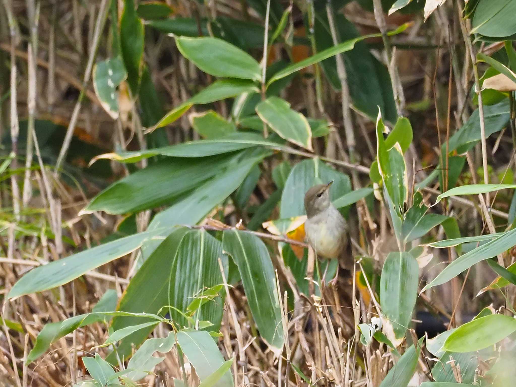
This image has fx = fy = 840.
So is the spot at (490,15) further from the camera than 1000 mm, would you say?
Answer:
no
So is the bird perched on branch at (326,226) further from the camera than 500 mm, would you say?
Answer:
yes
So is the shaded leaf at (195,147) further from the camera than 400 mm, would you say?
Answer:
yes
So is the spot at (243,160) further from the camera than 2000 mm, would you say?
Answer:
no
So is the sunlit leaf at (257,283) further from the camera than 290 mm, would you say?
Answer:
yes
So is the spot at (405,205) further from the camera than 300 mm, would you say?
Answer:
yes
